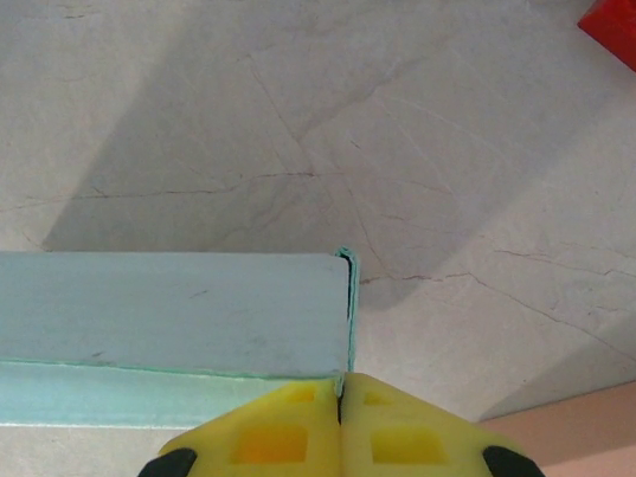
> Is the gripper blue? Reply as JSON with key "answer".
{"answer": "no"}
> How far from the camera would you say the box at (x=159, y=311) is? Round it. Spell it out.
Ten centimetres
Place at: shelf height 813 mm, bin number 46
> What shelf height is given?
813 mm
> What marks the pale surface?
Thin, dark crack-like lines
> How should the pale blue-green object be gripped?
Grip it gently so its worn edges aren't crushed or torn further.
